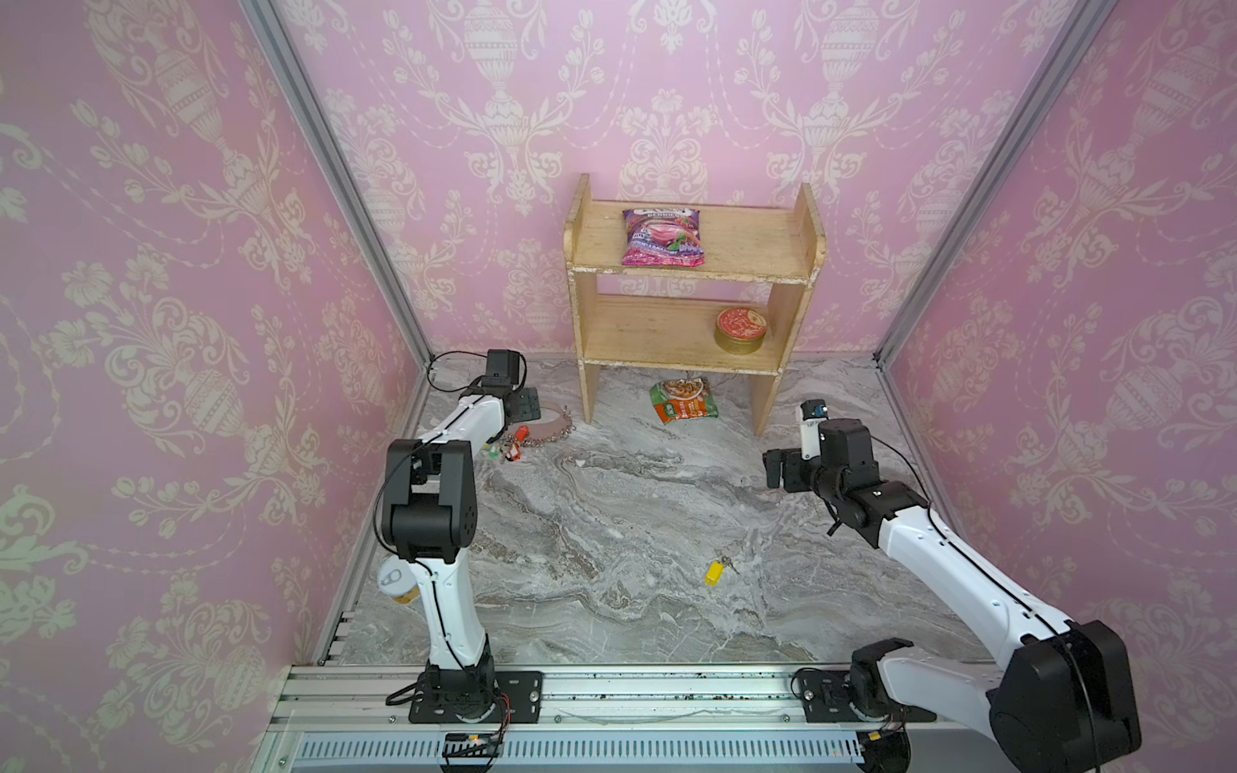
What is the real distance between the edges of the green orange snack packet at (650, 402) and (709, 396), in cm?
13.9
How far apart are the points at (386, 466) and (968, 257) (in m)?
1.125
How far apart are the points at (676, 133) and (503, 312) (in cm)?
56.7
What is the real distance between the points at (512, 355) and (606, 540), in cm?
39.1
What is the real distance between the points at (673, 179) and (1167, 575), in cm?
93.9
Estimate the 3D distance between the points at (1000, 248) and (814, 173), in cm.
37.6
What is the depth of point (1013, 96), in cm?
80.7
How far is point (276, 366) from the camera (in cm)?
75.8
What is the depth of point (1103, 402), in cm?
69.3
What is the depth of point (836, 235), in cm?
101.0
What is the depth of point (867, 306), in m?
1.157
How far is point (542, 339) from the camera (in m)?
1.244
